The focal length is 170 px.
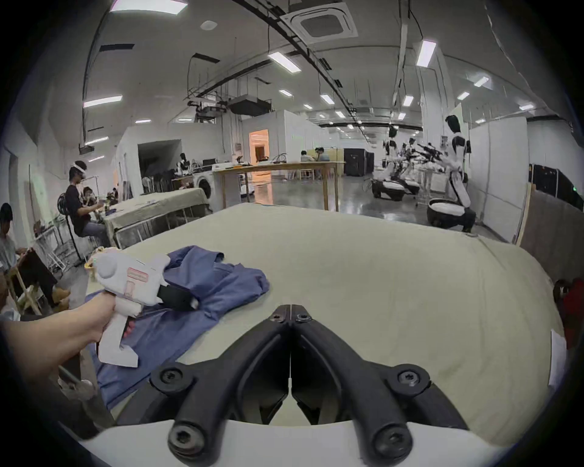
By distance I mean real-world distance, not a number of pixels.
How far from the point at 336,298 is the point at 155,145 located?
800.3 cm

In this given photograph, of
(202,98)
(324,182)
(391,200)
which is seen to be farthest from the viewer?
(202,98)

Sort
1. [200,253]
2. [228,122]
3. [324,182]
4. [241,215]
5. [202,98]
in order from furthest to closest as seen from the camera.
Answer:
[228,122]
[202,98]
[324,182]
[241,215]
[200,253]

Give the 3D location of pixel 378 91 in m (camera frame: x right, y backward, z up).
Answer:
(4.086, -5.645, 6.711)

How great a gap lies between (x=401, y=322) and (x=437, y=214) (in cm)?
218.7

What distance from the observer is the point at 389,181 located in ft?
10.30

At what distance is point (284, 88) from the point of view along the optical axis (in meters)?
6.64

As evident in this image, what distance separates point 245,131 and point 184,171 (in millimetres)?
3753

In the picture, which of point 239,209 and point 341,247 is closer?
point 341,247

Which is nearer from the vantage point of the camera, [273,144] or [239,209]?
[239,209]

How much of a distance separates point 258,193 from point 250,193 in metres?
0.56

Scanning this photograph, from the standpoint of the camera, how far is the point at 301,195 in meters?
4.13

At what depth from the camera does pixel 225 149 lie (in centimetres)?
704.4

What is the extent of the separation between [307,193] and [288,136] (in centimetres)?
380.9

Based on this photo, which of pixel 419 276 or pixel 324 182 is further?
pixel 324 182

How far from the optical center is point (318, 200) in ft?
11.28

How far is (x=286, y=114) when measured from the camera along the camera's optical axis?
19.867 ft

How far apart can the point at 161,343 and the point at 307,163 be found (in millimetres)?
1786

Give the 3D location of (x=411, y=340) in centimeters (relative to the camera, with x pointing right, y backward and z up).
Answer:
(21.7, -22.6, -19.4)

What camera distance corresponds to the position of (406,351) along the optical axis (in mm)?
207

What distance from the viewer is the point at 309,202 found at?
3.37 meters

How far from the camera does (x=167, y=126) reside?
4753 millimetres

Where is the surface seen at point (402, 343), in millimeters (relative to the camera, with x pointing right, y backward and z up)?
(197, -225, -195)
